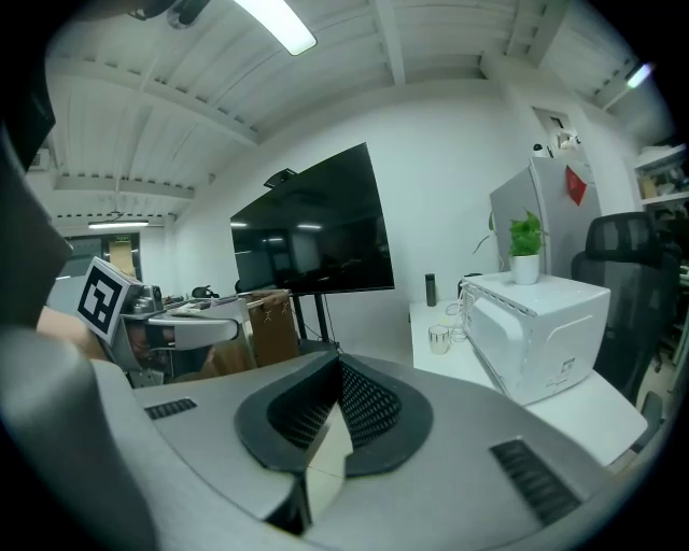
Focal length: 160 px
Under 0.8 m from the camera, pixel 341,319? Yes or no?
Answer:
No
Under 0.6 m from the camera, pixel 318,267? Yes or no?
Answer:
No
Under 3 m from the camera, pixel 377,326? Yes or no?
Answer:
Yes
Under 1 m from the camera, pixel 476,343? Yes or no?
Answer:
Yes
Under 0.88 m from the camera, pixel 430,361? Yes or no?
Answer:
Yes
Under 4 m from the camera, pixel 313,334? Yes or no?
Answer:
Yes
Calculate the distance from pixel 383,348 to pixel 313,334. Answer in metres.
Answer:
0.68
